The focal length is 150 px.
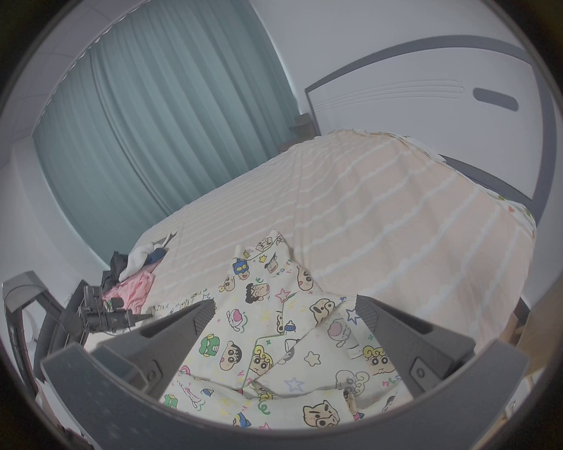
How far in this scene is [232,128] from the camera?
4.090 feet

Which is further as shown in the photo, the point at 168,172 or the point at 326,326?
the point at 168,172

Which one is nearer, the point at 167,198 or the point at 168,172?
the point at 168,172

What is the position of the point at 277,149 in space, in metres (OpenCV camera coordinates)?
(-0.038, -0.821, 1.545)

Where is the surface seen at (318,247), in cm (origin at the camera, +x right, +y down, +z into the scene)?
(8.3, 5.1, 33.3)

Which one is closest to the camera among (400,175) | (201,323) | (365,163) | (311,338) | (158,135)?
(201,323)

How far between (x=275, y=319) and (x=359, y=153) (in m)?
0.528

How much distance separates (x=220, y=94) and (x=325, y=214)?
4.861ft

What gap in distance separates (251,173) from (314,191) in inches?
29.61

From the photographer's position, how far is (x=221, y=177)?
145.2 centimetres

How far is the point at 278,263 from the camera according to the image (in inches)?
13.72

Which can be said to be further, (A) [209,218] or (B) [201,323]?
(A) [209,218]

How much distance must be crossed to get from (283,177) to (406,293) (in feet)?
2.219

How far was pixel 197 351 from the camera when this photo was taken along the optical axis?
222 millimetres

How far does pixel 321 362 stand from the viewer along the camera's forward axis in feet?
0.550

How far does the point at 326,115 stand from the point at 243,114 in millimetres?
768

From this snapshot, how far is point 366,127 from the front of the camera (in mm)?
671

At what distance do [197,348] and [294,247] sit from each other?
12.25 inches

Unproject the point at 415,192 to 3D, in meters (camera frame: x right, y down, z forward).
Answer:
(0.317, -0.078, 0.282)

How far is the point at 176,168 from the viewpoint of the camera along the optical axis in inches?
49.86

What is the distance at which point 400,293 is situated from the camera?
18.9cm

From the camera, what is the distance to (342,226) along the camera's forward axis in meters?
0.344

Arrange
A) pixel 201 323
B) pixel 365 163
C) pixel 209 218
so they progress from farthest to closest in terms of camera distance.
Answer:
pixel 209 218 > pixel 365 163 > pixel 201 323
